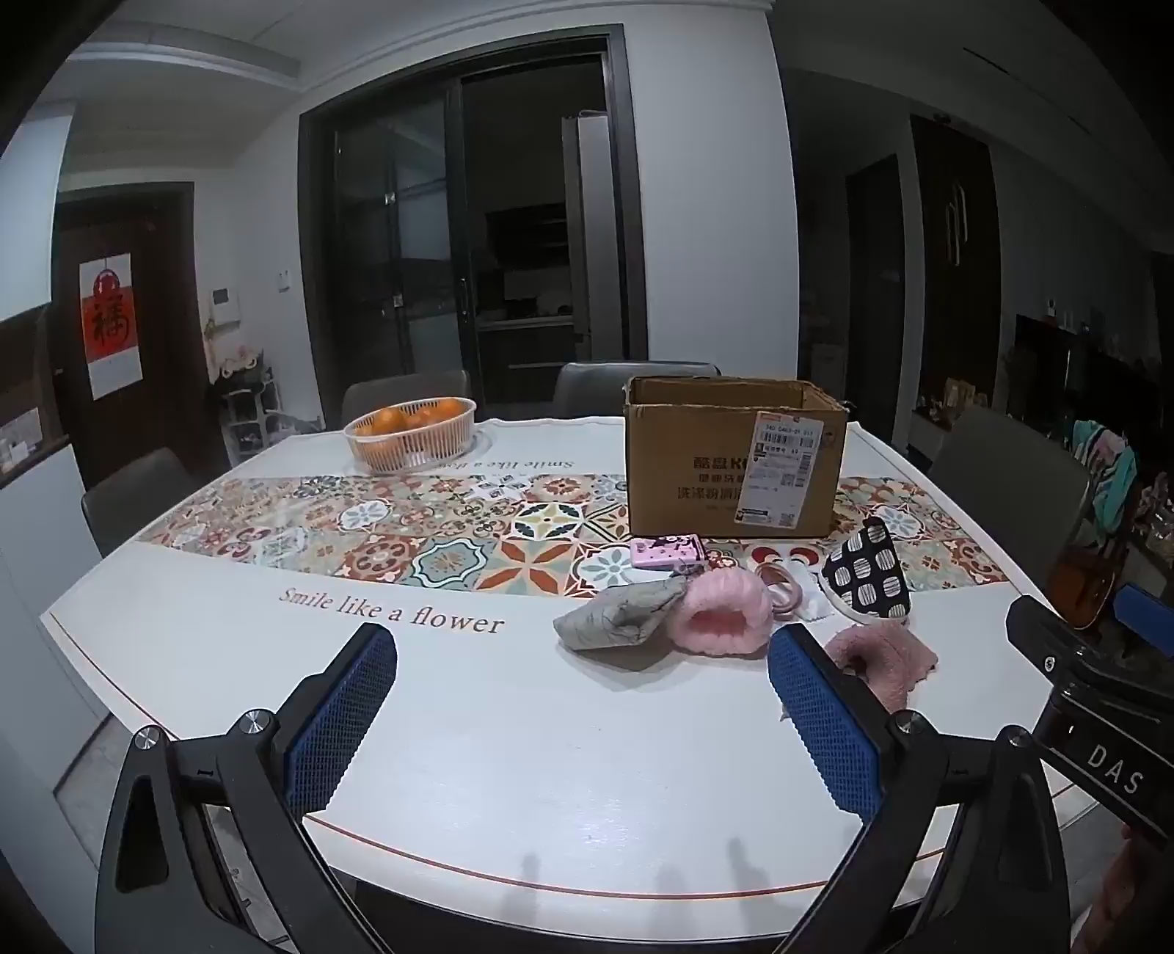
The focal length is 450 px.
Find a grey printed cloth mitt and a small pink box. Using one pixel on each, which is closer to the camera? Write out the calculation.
Grey printed cloth mitt: pixel (621, 614), depth ≈ 30.2 cm
Small pink box: pixel (650, 551), depth ≈ 41.9 cm
Comparison: 30.2 < 41.9
Closer to the camera: grey printed cloth mitt
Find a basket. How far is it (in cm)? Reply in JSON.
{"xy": [413, 448], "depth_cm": 71.2}
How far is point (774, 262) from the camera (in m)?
1.39
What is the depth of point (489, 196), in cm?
312.1
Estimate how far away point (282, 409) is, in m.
1.96
